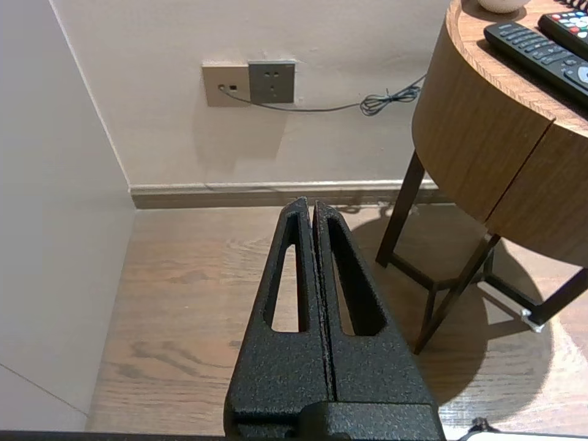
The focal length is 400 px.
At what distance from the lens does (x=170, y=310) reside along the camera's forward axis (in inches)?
35.96

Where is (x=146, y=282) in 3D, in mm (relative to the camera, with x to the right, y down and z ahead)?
(-361, 150, 963)

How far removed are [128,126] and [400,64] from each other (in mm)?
629

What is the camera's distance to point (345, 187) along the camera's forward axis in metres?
1.138

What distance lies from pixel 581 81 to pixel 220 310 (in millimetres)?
761

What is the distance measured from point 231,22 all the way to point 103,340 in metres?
0.705

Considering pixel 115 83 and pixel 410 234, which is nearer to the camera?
pixel 115 83

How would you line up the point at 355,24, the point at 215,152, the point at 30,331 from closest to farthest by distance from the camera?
the point at 30,331
the point at 355,24
the point at 215,152

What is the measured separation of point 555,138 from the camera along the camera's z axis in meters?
0.401

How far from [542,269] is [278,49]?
2.670ft

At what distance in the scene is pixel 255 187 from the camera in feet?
3.686

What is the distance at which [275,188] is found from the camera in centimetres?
111.9

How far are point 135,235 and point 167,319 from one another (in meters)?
0.280

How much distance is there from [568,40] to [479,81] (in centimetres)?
10.5

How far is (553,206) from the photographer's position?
0.448 m

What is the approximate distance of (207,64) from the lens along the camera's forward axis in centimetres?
81.8

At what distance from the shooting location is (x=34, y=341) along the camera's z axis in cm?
59.7

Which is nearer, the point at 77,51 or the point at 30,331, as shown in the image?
the point at 30,331

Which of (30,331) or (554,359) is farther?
(554,359)

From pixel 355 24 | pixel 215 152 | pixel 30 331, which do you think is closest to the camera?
pixel 30 331

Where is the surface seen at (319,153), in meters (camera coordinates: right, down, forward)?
(0.064, -0.171, 1.042)

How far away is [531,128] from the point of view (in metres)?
0.412

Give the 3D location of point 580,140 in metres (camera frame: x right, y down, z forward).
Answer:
(0.269, -0.075, 0.388)
